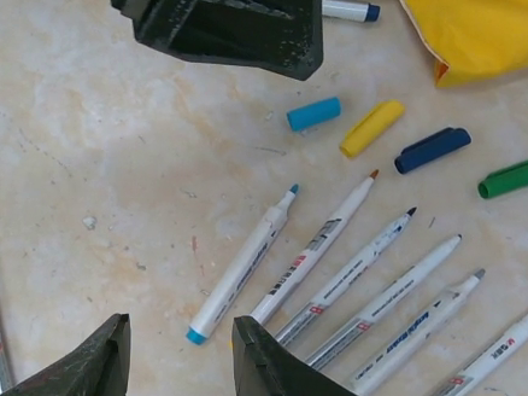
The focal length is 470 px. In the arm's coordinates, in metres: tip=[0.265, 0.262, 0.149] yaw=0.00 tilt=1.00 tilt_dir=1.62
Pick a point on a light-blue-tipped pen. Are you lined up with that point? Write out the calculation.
Light-blue-tipped pen: pixel (244, 266)
Spot straight below the gripper: (201, 321)
Offset right in the image ≈ 0.024 m
Offset up in the image ≈ 0.032 m
Image right, in the arm's axes = (cos(yaw), sin(yaw)) = (cos(0.00), sin(0.00)) = (1.000, 0.000)
Image up, in the arm's axes = (-sin(yaw), cos(yaw)) = (0.000, 1.000)
Move = offset right * image right + offset up * image up = 0.024 * (1.000, 0.000) + 0.032 * (0.000, 1.000) = (0.024, 0.032) m
New position = tip + move = (0.265, 0.262) + (0.024, 0.032) = (0.289, 0.294) m
Length of the move = sqrt(0.024^2 + 0.032^2) = 0.040 m
Lined up (within 0.02 m)? 0.040 >= 0.02, so no
